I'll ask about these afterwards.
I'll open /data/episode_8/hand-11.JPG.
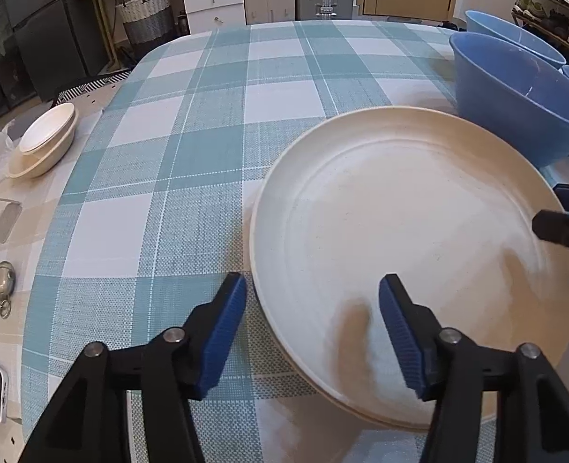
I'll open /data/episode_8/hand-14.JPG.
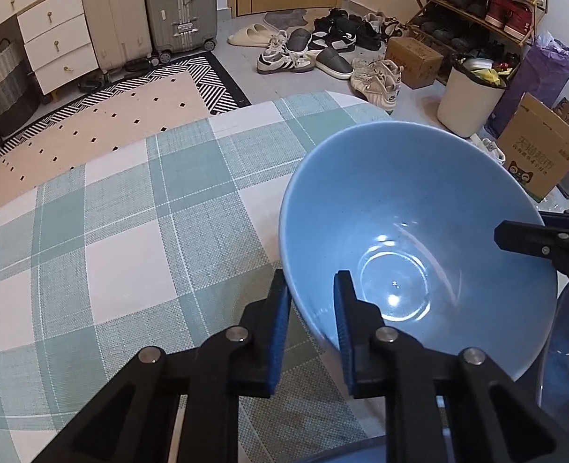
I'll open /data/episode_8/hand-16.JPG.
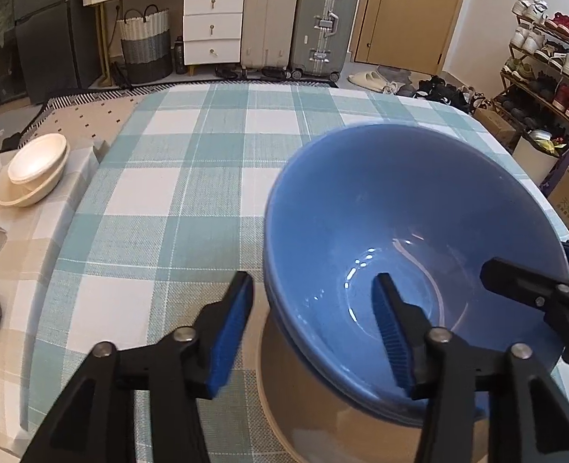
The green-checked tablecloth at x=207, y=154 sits 42cm from the camera.
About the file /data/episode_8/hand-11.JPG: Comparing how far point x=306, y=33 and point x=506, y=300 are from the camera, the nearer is point x=506, y=300.
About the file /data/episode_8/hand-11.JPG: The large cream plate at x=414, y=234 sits 20cm from the camera.
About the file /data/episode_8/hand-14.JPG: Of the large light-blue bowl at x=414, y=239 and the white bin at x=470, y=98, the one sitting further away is the white bin.
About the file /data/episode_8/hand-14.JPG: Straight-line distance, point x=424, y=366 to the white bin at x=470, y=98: 145cm.
